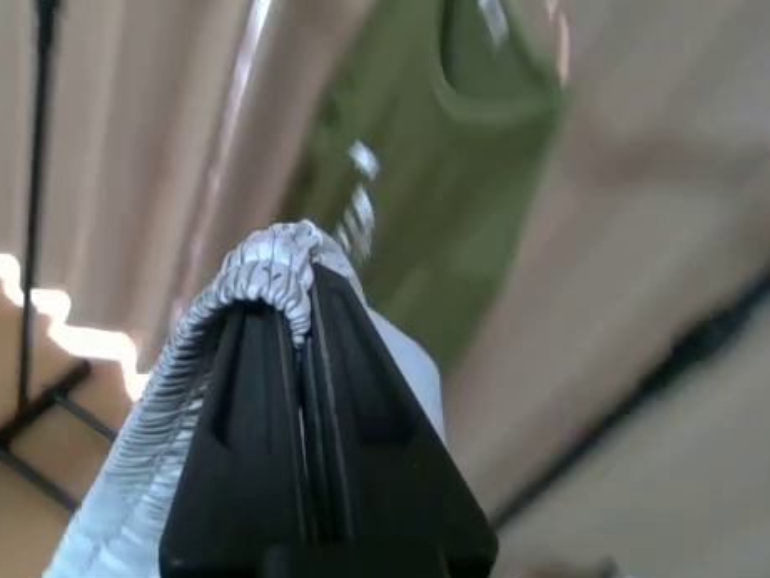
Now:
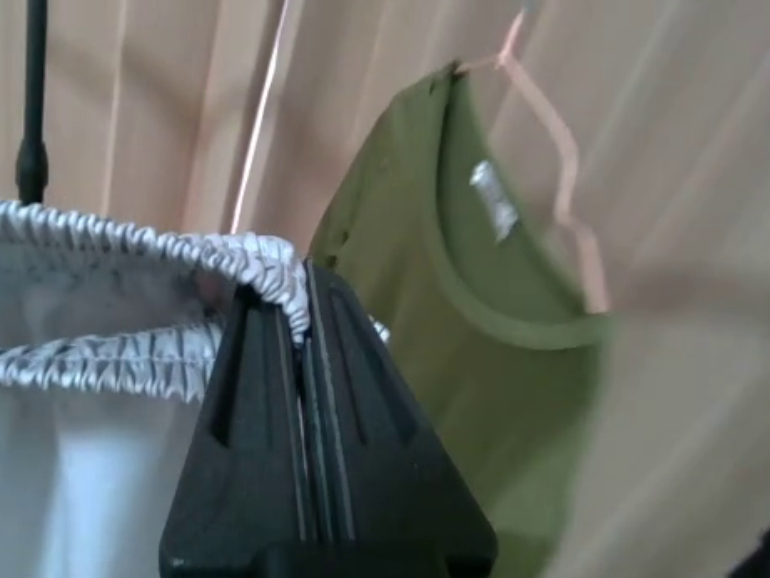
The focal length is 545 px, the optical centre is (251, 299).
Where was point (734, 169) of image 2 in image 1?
[719, 45]
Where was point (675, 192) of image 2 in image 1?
[662, 66]
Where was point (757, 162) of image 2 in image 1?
[741, 39]
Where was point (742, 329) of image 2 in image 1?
[697, 207]
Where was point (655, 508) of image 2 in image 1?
[594, 373]
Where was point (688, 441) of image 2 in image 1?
[632, 312]
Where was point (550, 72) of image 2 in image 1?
out of view
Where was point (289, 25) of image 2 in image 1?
out of view
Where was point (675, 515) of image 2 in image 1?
[610, 380]
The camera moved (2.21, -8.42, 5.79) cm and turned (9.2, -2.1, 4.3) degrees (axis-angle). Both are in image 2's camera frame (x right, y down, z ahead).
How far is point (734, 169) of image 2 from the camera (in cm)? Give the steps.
In image 1: (719, 45)
Lens distortion: too large to triangulate
Depth by eye ≈ 51.9 cm
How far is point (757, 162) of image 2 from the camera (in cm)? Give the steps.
In image 1: (741, 39)
Lens distortion: too large to triangulate
Depth by eye ≈ 51.1 cm
